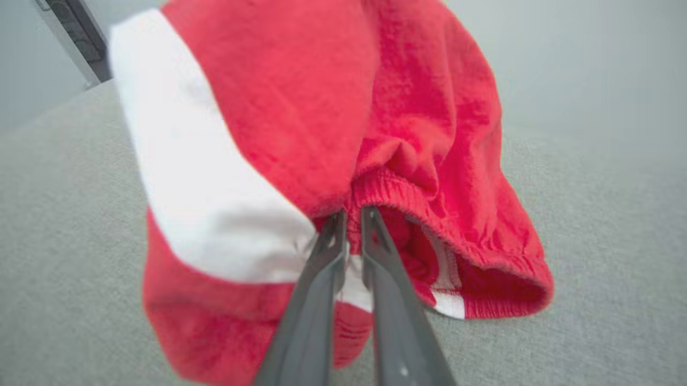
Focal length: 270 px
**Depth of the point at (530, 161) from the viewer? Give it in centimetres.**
27.1 cm

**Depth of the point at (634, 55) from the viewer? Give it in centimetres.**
41.5 cm

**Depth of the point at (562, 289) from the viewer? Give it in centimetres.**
18.0 cm

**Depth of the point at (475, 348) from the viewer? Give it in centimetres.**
15.7 cm

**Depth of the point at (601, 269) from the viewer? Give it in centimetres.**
19.0 cm

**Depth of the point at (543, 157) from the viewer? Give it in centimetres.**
26.6 cm

